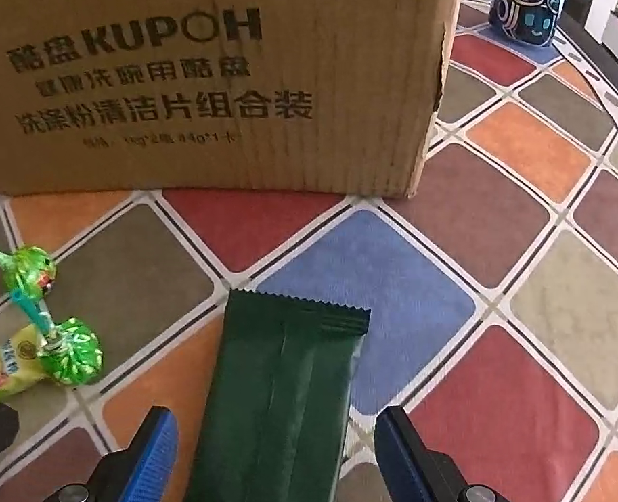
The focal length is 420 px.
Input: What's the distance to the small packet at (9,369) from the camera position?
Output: around 127 millimeters
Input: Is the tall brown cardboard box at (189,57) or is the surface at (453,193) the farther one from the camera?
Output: the surface at (453,193)
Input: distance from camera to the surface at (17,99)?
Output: around 139 millimeters
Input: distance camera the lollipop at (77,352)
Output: around 126 millimeters
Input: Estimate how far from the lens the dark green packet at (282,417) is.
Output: around 121 millimeters
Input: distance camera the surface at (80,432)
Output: around 127 millimeters
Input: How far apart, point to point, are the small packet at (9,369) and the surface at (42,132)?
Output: around 105 millimeters
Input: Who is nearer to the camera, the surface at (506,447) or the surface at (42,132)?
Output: the surface at (506,447)
